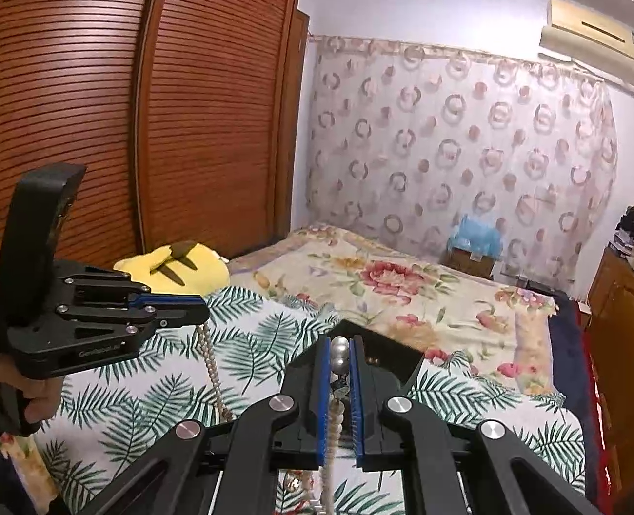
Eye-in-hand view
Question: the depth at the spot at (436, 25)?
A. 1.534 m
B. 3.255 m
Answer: A

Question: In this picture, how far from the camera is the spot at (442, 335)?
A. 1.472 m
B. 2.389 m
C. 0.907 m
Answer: C

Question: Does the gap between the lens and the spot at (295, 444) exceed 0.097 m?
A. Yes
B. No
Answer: B

